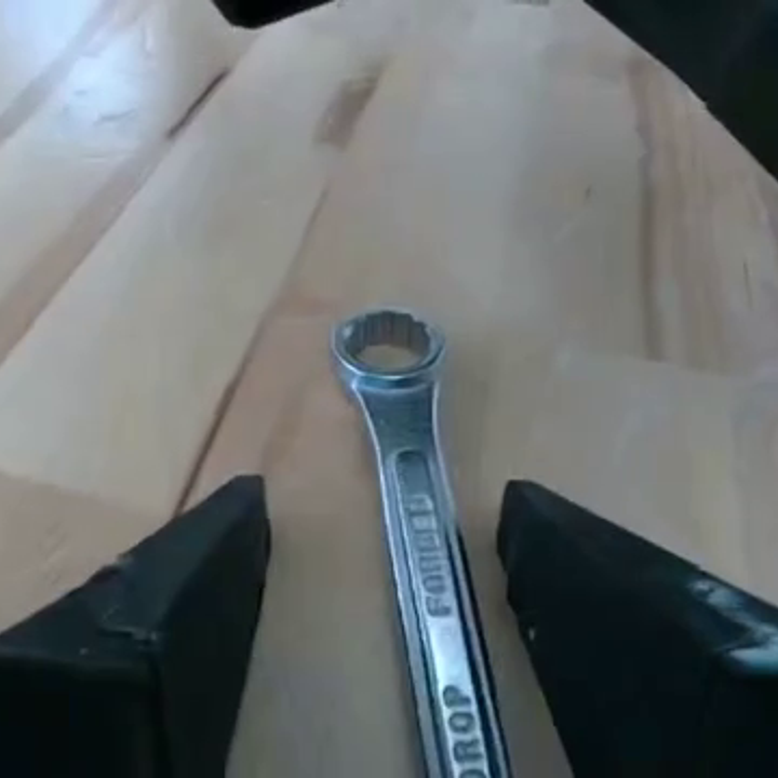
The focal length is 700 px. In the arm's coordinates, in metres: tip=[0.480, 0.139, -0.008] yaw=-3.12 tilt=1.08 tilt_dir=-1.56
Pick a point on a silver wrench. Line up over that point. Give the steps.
Silver wrench: pixel (416, 541)
Where the gripper would land: (384, 511)
Gap right in the picture ~ 0.004 m
Gap up in the picture ~ -0.010 m
Picture right, in the arm's axes = (cos(yaw), sin(yaw)) = (cos(-3.12), sin(-3.12)) = (-1.000, -0.022)
Picture up, in the arm's axes = (-sin(yaw), cos(yaw)) = (0.022, -1.000)
Move = gap right * picture right + gap up * picture up = 0.004 * (-1.000, -0.022) + (-0.010) * (0.022, -1.000) = (-0.004, 0.010) m
Goal = tip + move = (0.480, 0.139) + (-0.004, 0.010) = (0.476, 0.149) m
Length of the move = sqrt((-0.004)**2 + 0.010**2) = 0.011 m
Already lined up (within 0.02 m)? 0.011 < 0.02, so yes
